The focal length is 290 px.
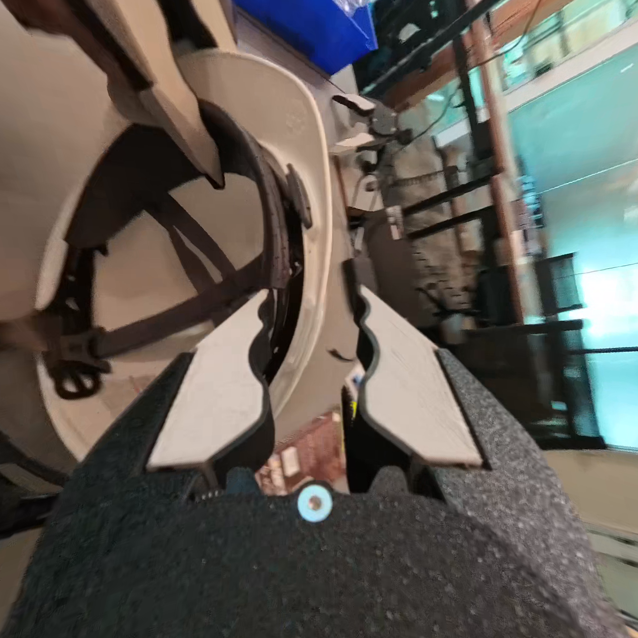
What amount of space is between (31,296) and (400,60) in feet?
8.596

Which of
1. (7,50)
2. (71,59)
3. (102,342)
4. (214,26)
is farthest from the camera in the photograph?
(71,59)

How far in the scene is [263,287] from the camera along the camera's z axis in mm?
145

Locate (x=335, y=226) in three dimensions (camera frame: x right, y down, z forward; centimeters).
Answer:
(3.3, -17.7, 55.0)

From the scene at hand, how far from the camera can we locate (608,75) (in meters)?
2.627

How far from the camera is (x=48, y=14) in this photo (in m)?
0.155

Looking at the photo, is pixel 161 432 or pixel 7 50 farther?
pixel 7 50

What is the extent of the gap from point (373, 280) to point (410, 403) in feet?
1.703

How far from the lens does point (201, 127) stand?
170 millimetres

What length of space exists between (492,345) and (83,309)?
1.192m

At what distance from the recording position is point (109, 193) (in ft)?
0.687

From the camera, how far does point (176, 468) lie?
61mm

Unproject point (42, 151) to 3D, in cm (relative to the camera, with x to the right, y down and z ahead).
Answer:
(-23.1, -14.0, 24.1)

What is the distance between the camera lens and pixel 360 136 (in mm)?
562

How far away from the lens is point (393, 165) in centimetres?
253.6

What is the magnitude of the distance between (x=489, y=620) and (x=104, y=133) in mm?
293

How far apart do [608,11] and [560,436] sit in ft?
13.422

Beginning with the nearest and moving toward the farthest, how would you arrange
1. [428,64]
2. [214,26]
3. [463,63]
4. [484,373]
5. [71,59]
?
[214,26]
[71,59]
[428,64]
[484,373]
[463,63]

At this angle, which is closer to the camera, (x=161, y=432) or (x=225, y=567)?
(x=225, y=567)

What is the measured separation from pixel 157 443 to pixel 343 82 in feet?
2.705

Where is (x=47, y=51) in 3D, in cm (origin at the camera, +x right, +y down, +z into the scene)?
(-23.9, -23.6, 25.4)

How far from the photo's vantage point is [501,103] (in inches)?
64.47

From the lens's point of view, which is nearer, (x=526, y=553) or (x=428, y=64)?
(x=526, y=553)
